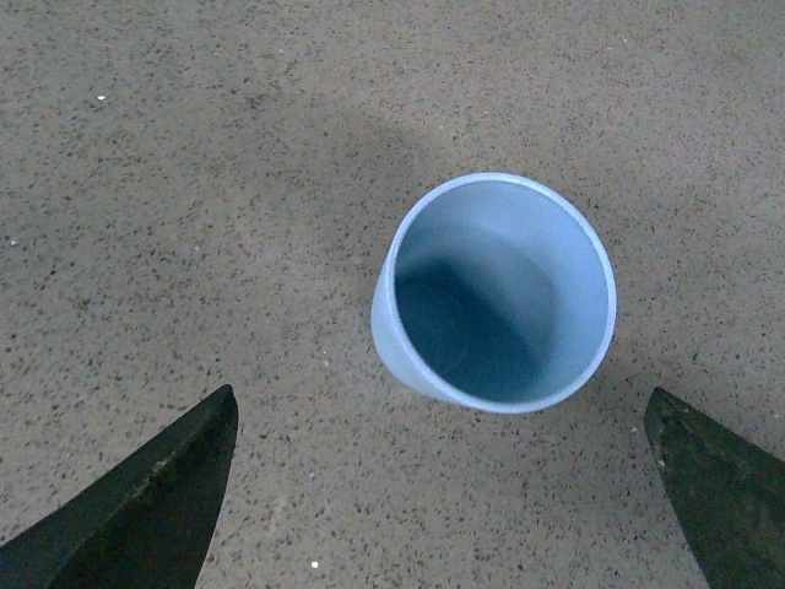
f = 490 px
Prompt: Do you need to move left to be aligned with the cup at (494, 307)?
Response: no

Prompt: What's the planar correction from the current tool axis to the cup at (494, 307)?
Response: right 39 mm; down 48 mm

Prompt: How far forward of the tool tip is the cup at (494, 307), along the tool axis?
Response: 120 mm

